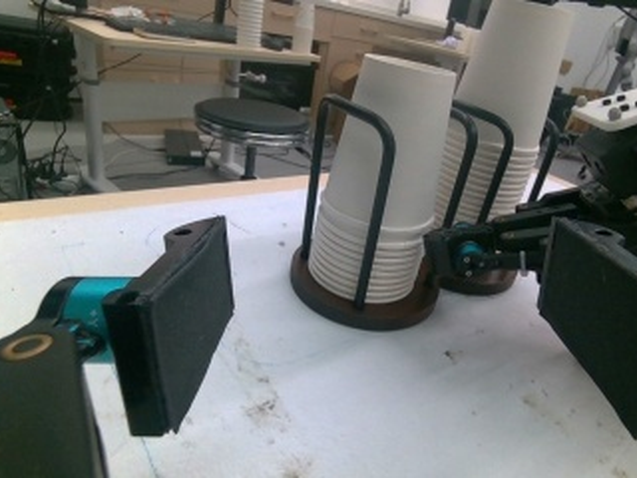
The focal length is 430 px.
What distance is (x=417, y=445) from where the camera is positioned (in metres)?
0.20

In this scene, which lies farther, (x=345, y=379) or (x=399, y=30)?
(x=399, y=30)

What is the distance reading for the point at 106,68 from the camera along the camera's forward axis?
1.67 m

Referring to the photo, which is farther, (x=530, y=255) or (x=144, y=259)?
(x=144, y=259)

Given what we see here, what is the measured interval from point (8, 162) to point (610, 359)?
165.8cm

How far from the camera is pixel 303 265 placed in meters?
0.30

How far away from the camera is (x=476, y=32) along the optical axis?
7.099 feet

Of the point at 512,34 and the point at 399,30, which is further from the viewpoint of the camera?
the point at 399,30

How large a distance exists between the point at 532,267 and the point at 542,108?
120 millimetres

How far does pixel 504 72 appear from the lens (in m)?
0.27

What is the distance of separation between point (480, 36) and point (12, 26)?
8.251ft

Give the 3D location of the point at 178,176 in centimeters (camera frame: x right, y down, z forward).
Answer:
(-64.1, -28.9, 203.6)

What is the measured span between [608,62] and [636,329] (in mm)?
5027

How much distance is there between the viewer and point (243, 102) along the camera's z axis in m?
1.27

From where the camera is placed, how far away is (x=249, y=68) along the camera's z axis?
203.0cm

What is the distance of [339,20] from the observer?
2683 mm

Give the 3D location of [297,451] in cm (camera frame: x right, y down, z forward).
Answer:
(-0.9, 9.4, 19.3)

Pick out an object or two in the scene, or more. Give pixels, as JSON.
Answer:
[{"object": "dark round-based black wire holder", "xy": [365, 303]}]
